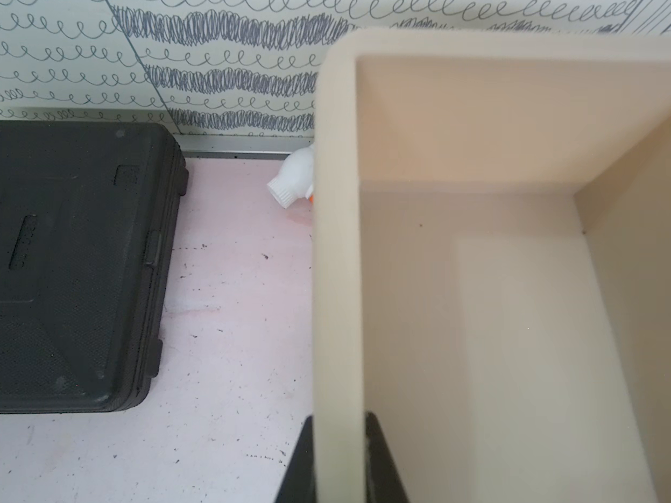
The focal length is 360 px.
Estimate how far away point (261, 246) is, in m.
0.362
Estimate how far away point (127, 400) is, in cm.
27.4
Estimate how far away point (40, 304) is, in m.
0.272
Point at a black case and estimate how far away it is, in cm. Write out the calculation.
Pixel: (29, 326)
Endpoints: (15, 412), (19, 122)
Span in pixels = √((19 − 15)² + (412 − 122)²) = 290 px
Physical span ≈ 23.2 cm
Distance = focal length × physical span ÷ span in pixels = 360 × 23.2 ÷ 290 = 28.8 cm
